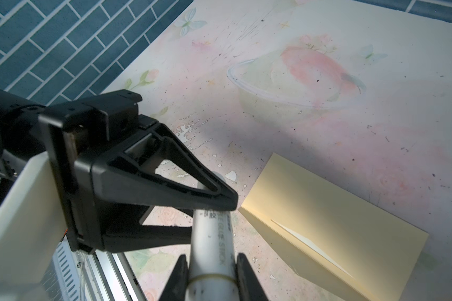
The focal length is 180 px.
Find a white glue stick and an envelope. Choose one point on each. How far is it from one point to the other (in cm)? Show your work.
White glue stick: at (215, 242), depth ≈ 9.3 cm
Envelope: at (336, 215), depth ≈ 27.3 cm
Offset across the image ≈ 19.4 cm
Depth offset = 27.3 − 9.3 = 18.0 cm
Distance = √(offset across the image² + depth offset²) = √(19.4² + 18.0²) = 26.5 cm
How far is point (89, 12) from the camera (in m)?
0.483
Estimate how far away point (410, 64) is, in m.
0.318
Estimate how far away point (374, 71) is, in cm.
33.3
